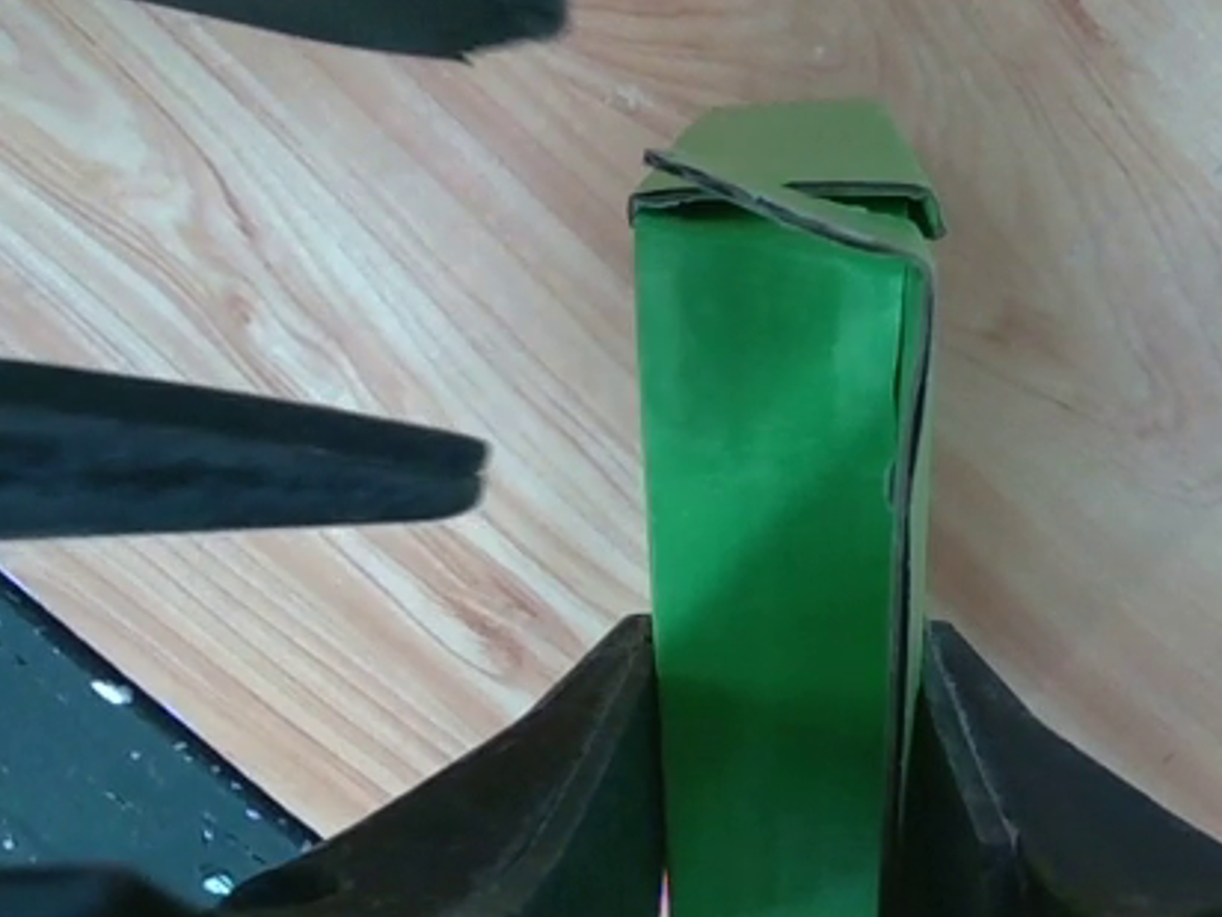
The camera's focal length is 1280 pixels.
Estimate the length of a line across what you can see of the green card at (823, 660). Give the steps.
Real size ~ 2.5 cm
Edge pixels: (656, 660), (917, 660)
Size in pixels = 917 - 656 = 261 px
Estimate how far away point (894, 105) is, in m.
0.19
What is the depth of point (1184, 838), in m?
0.08
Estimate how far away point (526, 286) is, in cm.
20.7
